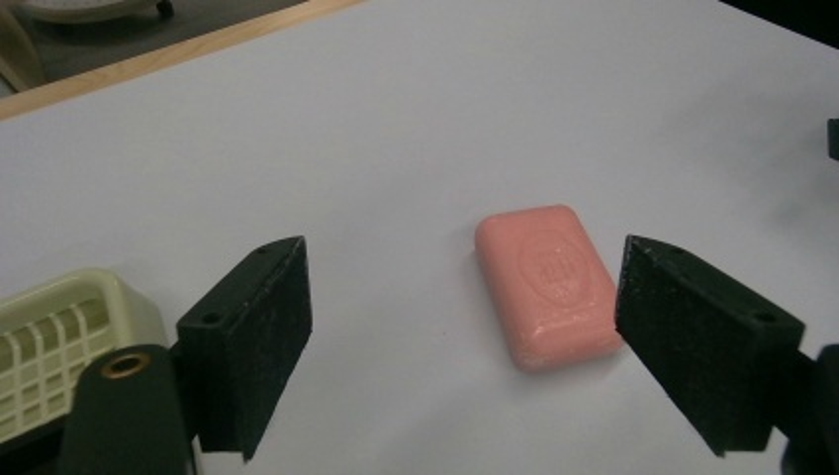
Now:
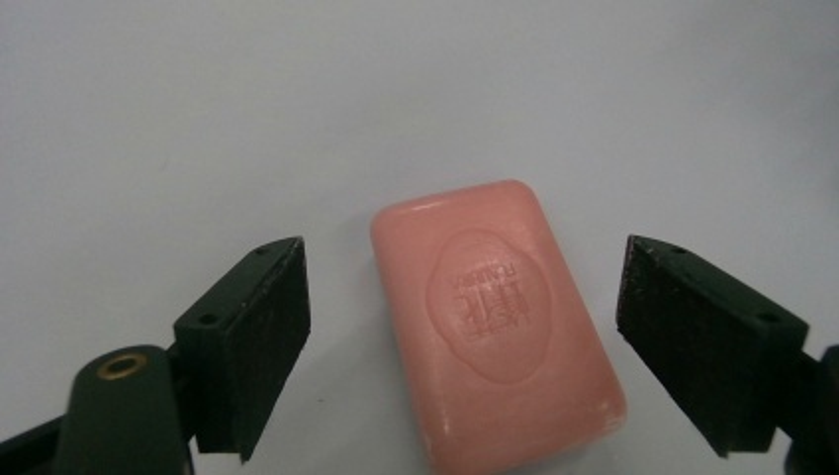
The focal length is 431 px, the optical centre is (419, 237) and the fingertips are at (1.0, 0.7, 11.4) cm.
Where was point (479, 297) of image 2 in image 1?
[548, 264]
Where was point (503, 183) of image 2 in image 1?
[557, 205]
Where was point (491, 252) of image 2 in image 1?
[554, 242]
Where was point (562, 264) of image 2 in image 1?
[595, 250]
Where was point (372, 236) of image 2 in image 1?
[477, 235]
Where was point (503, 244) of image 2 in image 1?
[560, 238]
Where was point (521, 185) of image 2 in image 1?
[568, 207]
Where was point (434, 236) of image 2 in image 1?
[519, 232]
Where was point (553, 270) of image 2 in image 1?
[590, 252]
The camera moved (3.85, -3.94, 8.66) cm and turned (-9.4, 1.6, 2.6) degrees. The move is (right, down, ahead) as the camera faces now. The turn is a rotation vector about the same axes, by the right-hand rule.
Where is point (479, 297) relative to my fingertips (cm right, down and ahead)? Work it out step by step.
Match in image 1: (548, 264)
Lens distortion: small
Without the rotation = (548, 264) rotated by (9.4, -1.6, -2.6) degrees = (535, 188)
Parallax in y = 188 - 297 = -109 px
Pixels from centre = 188 - 237 = -49 px
Depth = (focal length · move down - pixels from centre · move ahead) / parallax = (431 · (-3.94) - (-49) · 8.66) / (-109) = (-1698.14 - (-424.34)) / (-109) = -1273.8 / (-109) = 11.7 cm
Right of the camera = (x - centre x) · depth / focal length = (479 - 419) · 11.7 / 431 = 1.6 cm
Down from the camera = (y - centre y) · depth / focal length = (297 - 237) · 11.7 / 431 = 1.6 cm
From the fingertips = (right, down, depth) - fingertips = (1.6, 1.6, 11.7) - (1.0, 0.7, 11.4) = (0.6, 0.9, 0.3) cm
Would closing now pinch that exact spot? yes
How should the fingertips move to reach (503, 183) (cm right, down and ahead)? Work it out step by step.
Match in image 1: (557, 205)
Lens distortion: small
Without the rotation = (557, 205) rotated by (9.4, -1.6, -2.6) degrees = (544, 127)
Parallax in y = 127 - 183 = -56 px
Pixels from centre = 127 - 237 = -110 px
Depth = (focal length · move down - pixels from centre · move ahead) / parallax = (431 · (-3.94) - (-110) · 8.66) / (-56) = (-1698.14 - (-952.6)) / (-56) = -745.54 / (-56) = 13.3 cm
Right of the camera = (x - centre x) · depth / focal length = (503 - 419) · 13.3 / 431 = 2.6 cm
Down from the camera = (y - centre y) · depth / focal length = (183 - 237) · 13.3 / 431 = -1.7 cm
From the fingertips = (right, down, depth) - fingertips = (2.6, -1.7, 13.3) - (1.0, 0.7, 11.4) = (1.6, -2.4, 1.9) cm
Would closing now pinch that exact spot? no
